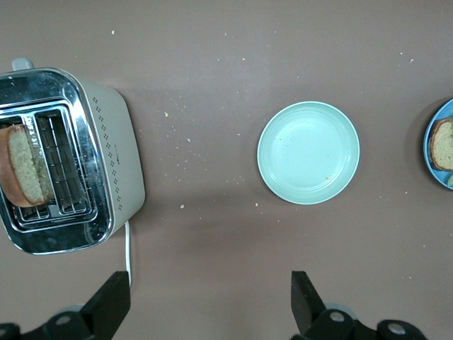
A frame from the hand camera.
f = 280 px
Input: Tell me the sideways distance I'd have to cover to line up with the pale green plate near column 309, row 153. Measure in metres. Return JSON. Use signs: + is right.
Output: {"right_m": 0.170}
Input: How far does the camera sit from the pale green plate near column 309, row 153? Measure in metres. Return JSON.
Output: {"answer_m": 0.544}
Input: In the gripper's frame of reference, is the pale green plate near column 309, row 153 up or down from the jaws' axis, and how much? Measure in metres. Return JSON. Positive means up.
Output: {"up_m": 0.068}
